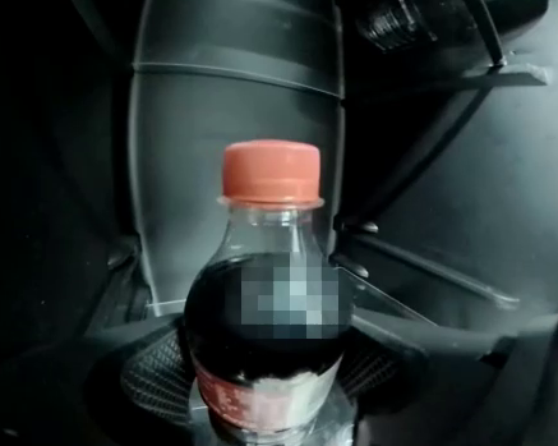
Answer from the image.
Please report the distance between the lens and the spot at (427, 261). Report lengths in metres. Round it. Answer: 0.20m
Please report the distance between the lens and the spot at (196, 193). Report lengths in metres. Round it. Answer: 0.21m
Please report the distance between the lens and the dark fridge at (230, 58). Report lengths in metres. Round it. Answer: 0.18m
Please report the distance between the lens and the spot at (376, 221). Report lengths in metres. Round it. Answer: 0.26m
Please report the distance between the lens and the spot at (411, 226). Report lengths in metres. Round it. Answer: 0.22m
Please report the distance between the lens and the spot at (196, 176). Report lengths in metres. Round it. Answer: 0.20m
